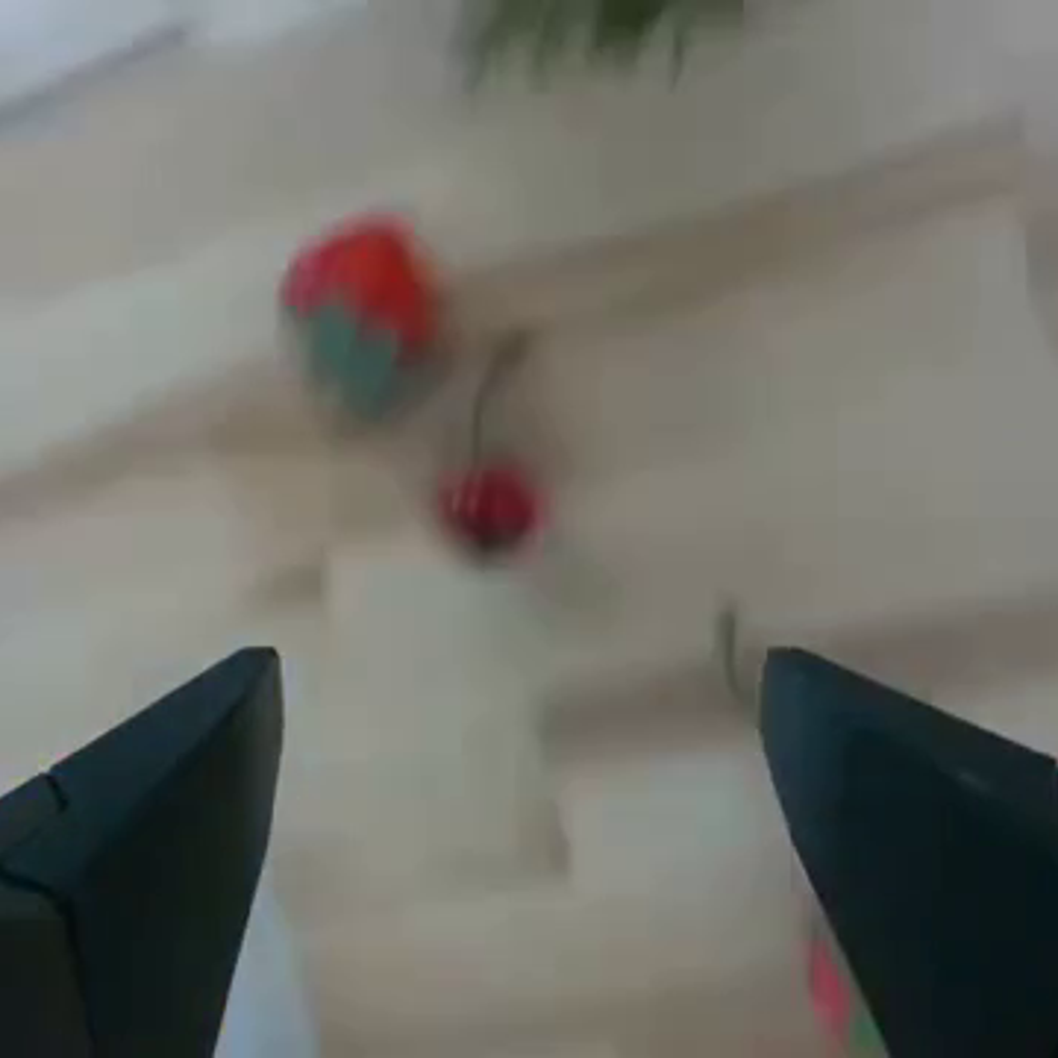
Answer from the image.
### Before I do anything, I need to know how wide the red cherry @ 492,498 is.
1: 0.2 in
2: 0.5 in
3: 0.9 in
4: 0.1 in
3

